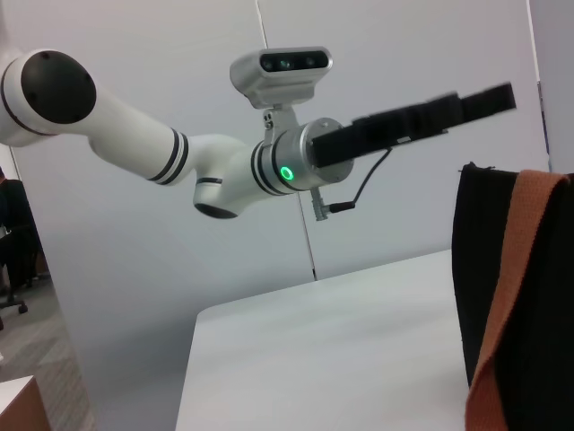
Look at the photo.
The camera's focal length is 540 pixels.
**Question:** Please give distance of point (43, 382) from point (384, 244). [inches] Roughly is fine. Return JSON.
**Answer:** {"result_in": 73}

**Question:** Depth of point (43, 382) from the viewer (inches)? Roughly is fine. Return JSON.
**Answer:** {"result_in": 87}

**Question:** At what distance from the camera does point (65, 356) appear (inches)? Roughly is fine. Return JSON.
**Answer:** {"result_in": 96}

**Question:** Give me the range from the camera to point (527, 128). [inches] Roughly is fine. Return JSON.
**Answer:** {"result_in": 35}

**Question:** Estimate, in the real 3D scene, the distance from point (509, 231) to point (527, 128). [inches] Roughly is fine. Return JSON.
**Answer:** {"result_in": 26}

